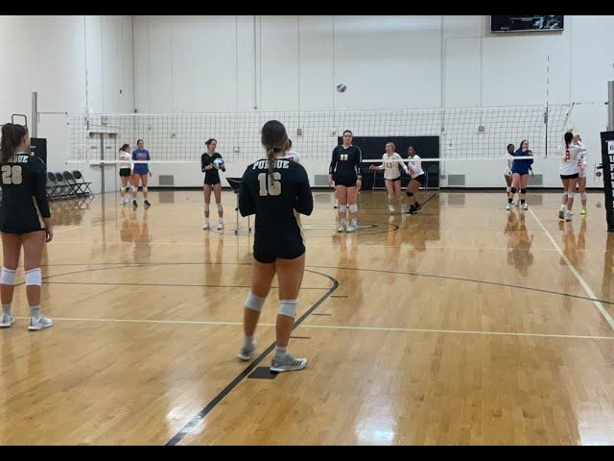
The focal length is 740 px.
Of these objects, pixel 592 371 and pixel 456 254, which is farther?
pixel 456 254

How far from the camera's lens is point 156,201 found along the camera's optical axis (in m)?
20.9

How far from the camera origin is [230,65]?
26281 millimetres

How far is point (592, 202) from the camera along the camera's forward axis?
19203 mm

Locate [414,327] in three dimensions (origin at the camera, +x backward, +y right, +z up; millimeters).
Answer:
(-6074, 883, -789)

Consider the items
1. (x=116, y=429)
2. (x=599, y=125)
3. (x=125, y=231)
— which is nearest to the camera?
(x=116, y=429)

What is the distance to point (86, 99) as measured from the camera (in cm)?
2306

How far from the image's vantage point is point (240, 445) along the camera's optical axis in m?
3.64

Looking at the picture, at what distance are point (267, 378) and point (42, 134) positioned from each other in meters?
17.8

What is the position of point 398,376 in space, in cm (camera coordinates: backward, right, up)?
(-475, 59, -94)

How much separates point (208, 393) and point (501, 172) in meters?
22.2

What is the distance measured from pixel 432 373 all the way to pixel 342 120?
70.1 feet

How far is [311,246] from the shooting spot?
11062 mm

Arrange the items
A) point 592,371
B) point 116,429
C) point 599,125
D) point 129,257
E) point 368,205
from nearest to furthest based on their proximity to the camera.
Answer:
point 116,429 → point 592,371 → point 129,257 → point 368,205 → point 599,125

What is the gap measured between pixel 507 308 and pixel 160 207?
13.0 m

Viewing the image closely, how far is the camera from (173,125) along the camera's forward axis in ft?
86.2

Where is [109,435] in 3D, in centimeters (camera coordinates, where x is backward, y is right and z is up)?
(-376, -100, -104)

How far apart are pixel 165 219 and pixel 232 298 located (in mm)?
8397

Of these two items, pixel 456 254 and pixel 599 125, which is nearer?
pixel 456 254

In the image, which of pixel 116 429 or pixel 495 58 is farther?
pixel 495 58

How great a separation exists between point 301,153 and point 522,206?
10.4 m

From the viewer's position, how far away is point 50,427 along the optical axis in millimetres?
3871

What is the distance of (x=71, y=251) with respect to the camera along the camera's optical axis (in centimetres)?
1061
